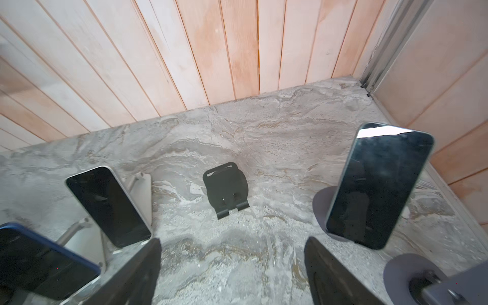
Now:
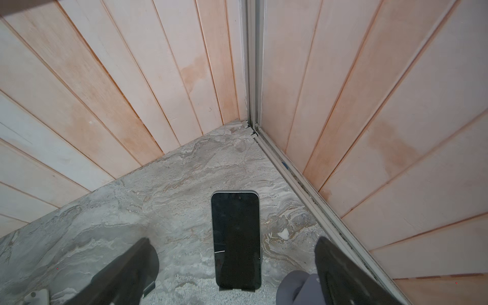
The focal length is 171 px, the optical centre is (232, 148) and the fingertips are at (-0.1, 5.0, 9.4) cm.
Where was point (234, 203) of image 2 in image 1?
[391, 142]
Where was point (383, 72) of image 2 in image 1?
out of view
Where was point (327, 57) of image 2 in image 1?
out of view
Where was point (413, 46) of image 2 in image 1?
out of view
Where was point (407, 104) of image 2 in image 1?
out of view
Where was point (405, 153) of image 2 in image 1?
out of view
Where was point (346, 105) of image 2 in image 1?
out of view
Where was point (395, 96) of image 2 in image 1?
out of view
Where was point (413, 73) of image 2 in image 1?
out of view
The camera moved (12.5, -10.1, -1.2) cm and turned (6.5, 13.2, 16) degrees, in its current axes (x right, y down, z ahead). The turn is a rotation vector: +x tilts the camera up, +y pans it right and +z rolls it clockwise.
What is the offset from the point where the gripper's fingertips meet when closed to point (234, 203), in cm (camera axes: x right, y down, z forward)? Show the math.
In image 1: (391, 142)
Lens distortion: small
With the camera's turn undone = (391, 142) rotated by (-6.5, -13.2, -16) degrees = (325, 129)
Parallax in x = 325 - 234 = 91 px
Pixels from centre = 325 - 232 = 93 px
Depth = (focal length * move right - pixels from centre * move ahead) / parallax = (171 * 12.5 - 93 * (-1.2)) / 91 = (2137.5 - (-111.6)) / 91 = 2249.1 / 91 = 24.7 cm
Right of the camera: about 0.3 cm
Down from the camera: about 7.5 cm
From the fingertips = (right, down, depth) - fingertips = (0.3, 7.5, 24.7) - (-0.1, 5.0, 9.4) = (0.4, 2.5, 15.3) cm
Between the fingers? no
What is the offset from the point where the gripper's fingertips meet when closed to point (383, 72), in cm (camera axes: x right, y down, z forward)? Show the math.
In image 1: out of view, so can't triangulate
Depth: about 19.3 cm
Right of the camera: about 17.2 cm
Down from the camera: about -8.1 cm
From the fingertips = (right, down, depth) - fingertips = (17.2, -8.1, 19.3) - (-0.1, 5.0, 9.4) = (17.3, -13.1, 9.9) cm
Between the fingers? no
